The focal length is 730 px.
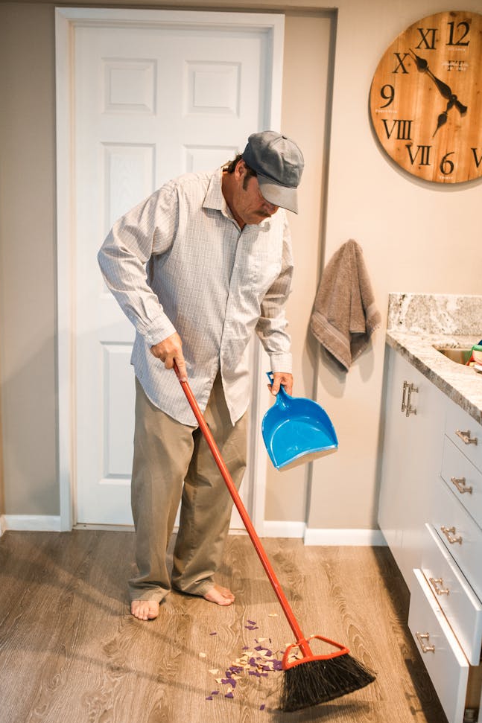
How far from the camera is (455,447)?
1.88 metres

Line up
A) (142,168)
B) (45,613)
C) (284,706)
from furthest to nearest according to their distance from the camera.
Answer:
(142,168), (45,613), (284,706)

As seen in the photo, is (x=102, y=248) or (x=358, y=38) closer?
(x=102, y=248)

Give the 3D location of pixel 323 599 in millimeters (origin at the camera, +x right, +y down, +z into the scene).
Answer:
(278, 801, 2449)

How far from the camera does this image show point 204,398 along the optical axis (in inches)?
87.7

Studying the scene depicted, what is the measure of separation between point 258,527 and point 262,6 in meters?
1.93

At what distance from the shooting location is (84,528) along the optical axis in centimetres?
300

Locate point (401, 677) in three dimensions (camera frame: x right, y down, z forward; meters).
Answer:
(0.45, 0.89, 2.04)

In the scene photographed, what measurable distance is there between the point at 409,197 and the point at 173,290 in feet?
3.39

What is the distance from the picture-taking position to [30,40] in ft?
8.67

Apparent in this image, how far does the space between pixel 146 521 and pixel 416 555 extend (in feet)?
2.73

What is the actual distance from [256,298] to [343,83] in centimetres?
93

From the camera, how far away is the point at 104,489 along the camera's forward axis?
299cm

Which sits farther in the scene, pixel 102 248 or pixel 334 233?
pixel 334 233

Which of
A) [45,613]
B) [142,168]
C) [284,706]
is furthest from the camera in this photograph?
[142,168]

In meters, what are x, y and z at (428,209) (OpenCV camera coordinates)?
(0.68, -0.55, 2.68)

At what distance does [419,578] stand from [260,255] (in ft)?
3.32

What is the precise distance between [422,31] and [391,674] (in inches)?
82.3

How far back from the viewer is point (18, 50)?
265 cm

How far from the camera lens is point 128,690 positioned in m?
1.94

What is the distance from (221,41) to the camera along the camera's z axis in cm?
267

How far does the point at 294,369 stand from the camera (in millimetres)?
2836
